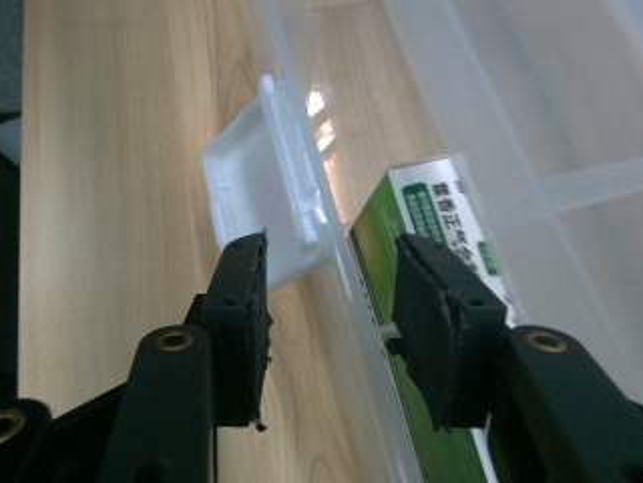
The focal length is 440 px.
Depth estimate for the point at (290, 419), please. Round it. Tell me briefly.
About 0.21 meters from the camera.
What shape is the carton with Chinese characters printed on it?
A rectangular box
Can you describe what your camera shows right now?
Your two black gripper fingers are over a clear plastic container on a light wood-grain surface. A green and white carton with Chinese writing is inside the container, and a white plastic flap sticks out from the container's side.
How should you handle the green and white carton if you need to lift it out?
Grip it gently by its sides so the thin cardboard doesn't get crushed.
